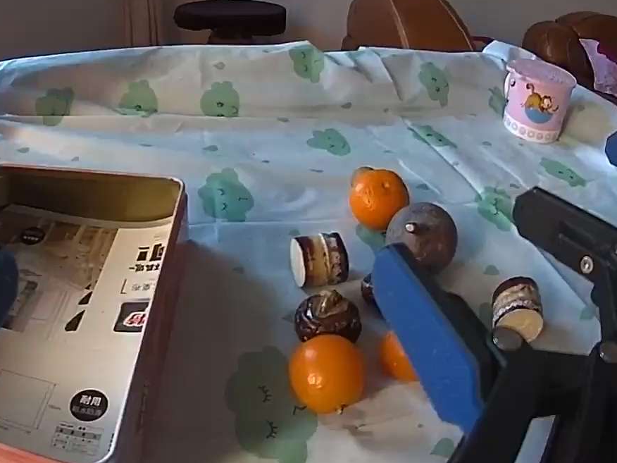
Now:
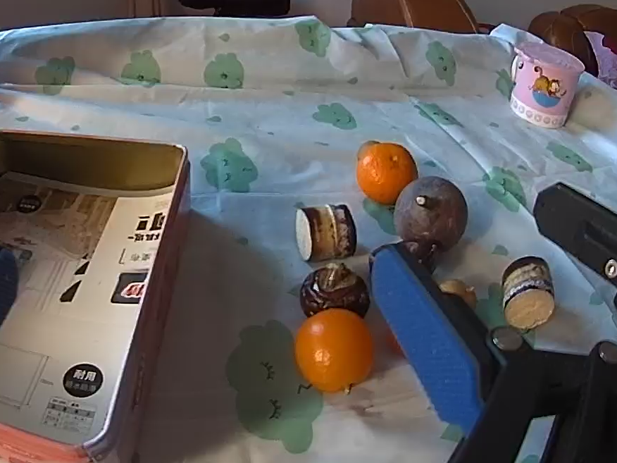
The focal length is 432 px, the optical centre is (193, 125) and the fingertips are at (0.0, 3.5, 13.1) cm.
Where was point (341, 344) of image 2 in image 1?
[333, 368]
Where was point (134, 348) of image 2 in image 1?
[137, 374]
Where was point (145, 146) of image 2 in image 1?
[143, 179]
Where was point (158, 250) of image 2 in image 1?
[158, 280]
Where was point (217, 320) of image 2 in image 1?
[216, 347]
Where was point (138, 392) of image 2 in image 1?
[142, 416]
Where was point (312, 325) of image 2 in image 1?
[305, 350]
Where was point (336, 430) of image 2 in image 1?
[330, 449]
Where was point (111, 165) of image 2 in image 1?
[111, 198]
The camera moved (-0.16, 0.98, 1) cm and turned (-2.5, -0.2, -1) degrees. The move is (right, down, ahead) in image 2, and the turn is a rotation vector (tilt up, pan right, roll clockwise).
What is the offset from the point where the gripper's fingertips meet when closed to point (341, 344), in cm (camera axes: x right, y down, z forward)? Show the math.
Same point in image 1: (333, 368)
Lens distortion: too large to triangulate
Depth ≈ 15.7 cm
Right of the camera ≈ 6.2 cm
Down from the camera ≈ 9.2 cm
From the fingertips = (right, down, depth) - fingertips = (6.2, 9.2, 15.7) - (0.0, 3.5, 13.1) = (6.2, 5.7, 2.6) cm
Between the fingers? no
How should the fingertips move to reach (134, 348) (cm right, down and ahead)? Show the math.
Same point in image 1: (137, 374)
Lens distortion: too large to triangulate
Depth ≈ 14.2 cm
Right of the camera ≈ -2.2 cm
Down from the camera ≈ 8.2 cm
From the fingertips = (right, down, depth) - fingertips = (-2.2, 8.2, 14.2) - (0.0, 3.5, 13.1) = (-2.2, 4.7, 1.1) cm
Between the fingers? no
